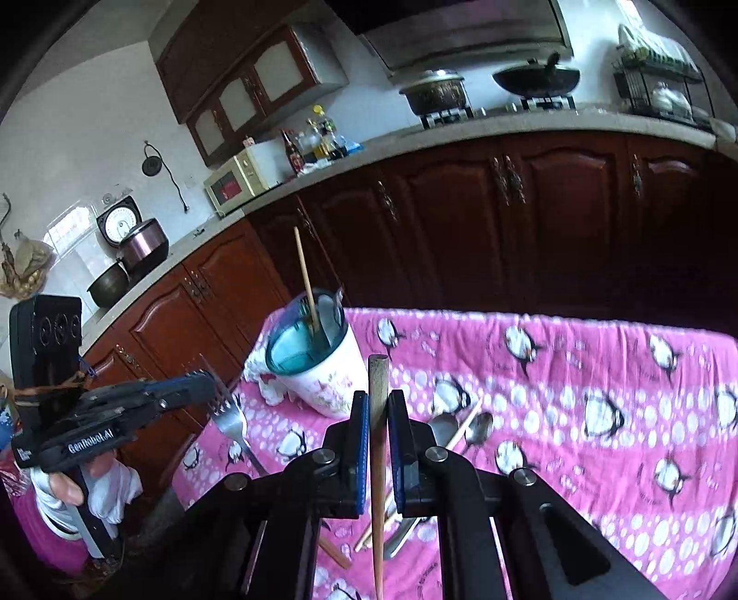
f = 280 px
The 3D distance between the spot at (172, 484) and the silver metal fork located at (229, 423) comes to 39.2 centimetres.
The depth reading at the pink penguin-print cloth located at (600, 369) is 24.0 centimetres.
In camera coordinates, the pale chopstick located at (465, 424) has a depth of 29.7 centimetres.
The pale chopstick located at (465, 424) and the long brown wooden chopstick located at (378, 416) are 22.3 centimetres apart.
